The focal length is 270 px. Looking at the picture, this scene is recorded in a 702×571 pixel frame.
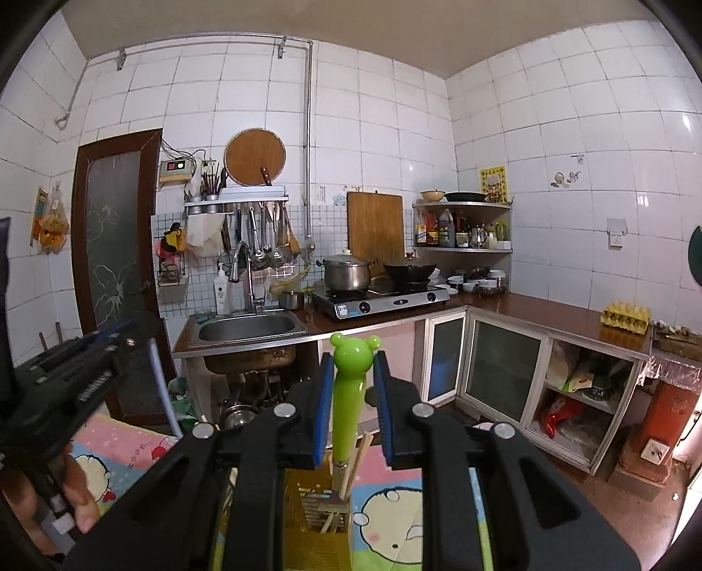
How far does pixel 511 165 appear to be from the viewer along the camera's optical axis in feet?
5.21

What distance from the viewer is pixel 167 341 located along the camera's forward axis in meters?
1.32

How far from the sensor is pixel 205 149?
1.25 meters

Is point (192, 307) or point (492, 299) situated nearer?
point (192, 307)

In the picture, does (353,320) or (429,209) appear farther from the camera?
(429,209)

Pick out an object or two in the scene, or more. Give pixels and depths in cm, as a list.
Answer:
- green bear-topped utensil [349, 395]: 12.1 cm

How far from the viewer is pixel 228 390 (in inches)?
59.59

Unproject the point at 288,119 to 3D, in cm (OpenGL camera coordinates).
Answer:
(-39.7, 106.8, -143.8)

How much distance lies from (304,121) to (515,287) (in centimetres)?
186.1

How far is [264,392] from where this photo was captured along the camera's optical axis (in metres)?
1.33

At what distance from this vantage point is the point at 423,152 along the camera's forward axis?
1.91m

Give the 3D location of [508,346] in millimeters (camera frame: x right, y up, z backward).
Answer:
(837, -311, -1250)

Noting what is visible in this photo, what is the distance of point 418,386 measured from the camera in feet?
4.75

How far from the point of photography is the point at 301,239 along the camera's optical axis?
1579mm

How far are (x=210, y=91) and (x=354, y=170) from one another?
3.670 feet

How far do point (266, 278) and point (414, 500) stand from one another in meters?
1.39

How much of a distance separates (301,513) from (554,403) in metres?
1.49

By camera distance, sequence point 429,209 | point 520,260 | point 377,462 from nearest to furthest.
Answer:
point 377,462
point 520,260
point 429,209
